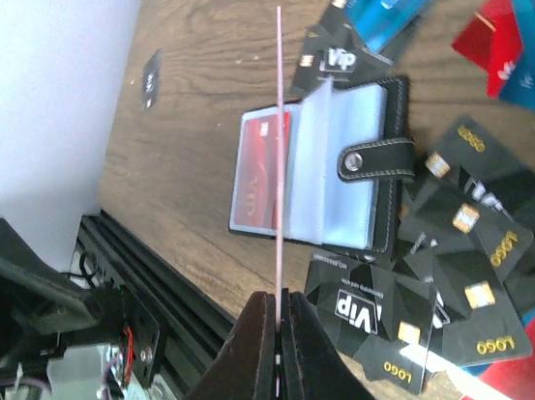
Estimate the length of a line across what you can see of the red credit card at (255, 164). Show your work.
Real span ≈ 8.5 cm
Edges: (255, 226), (256, 118)
Span in pixels = √((256 − 255)² + (226 − 118)²) = 108 px
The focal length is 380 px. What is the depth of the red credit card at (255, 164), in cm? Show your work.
Depth = focal length × real span / span in pixels = 380 × 8.5 / 108 = 29.9 cm
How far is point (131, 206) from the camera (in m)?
0.507
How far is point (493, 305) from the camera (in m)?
0.161
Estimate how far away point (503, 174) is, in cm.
16.8
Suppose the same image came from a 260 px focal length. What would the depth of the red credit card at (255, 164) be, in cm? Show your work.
Depth = focal length × real span / span in pixels = 260 × 8.5 / 108 = 20.5 cm
